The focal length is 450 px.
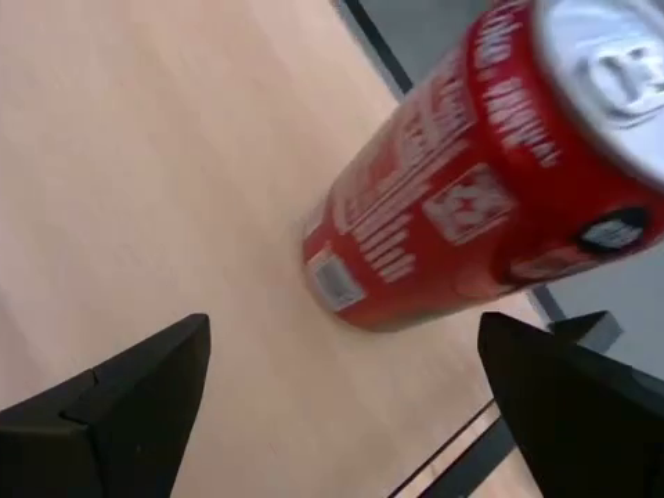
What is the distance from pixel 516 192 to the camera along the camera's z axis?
0.103 meters

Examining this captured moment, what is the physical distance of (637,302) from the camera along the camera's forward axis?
1.752 m

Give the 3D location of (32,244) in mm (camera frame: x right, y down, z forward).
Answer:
(-103, -2, 148)

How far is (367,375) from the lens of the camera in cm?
17.7

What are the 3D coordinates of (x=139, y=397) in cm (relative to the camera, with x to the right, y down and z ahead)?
(-3.0, 2.3, 6.9)

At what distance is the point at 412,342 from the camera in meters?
0.190

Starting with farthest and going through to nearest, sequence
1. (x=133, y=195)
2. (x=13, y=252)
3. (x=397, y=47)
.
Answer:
(x=397, y=47)
(x=133, y=195)
(x=13, y=252)

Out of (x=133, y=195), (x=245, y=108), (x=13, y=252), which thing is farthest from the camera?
(x=245, y=108)

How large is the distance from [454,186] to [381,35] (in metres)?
1.780

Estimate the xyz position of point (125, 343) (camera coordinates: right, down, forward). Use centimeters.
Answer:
(-7.1, 3.2, 14.9)

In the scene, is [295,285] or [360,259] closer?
[360,259]

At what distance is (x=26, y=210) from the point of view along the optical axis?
0.151 m

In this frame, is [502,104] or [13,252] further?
[13,252]

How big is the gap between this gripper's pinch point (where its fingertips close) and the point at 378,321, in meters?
0.065

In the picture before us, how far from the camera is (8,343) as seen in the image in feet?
0.445

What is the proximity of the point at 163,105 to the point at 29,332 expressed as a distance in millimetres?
102

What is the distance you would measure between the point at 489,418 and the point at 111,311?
156 millimetres

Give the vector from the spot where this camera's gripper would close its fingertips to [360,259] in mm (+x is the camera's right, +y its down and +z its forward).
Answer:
(5, -15, 42)

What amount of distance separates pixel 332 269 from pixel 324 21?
0.142 meters

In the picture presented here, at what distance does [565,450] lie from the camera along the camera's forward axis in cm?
7.9

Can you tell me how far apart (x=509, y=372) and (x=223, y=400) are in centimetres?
9.9

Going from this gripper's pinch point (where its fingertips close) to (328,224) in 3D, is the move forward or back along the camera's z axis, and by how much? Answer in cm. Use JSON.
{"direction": "forward", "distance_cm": 5.6}

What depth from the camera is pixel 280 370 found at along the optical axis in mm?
165

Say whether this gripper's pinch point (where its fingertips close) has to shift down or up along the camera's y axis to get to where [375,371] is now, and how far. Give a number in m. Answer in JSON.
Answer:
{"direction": "down", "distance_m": 0.030}

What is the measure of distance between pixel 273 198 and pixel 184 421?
115mm

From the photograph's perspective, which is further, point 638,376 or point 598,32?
point 598,32

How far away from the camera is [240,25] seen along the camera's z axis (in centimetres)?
21.2
